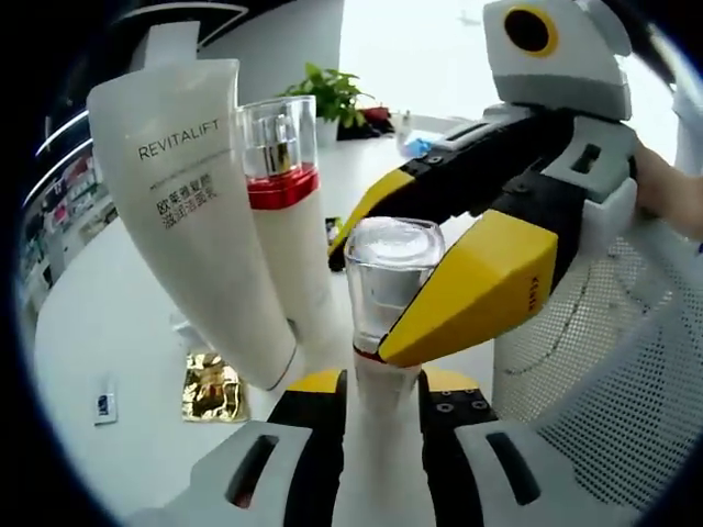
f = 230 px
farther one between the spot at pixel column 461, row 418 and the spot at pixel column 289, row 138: the spot at pixel column 289, row 138
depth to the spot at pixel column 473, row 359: 16 cm
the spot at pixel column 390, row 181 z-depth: 9 cm
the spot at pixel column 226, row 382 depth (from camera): 13 cm
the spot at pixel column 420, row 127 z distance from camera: 172 cm
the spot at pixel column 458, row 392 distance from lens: 8 cm
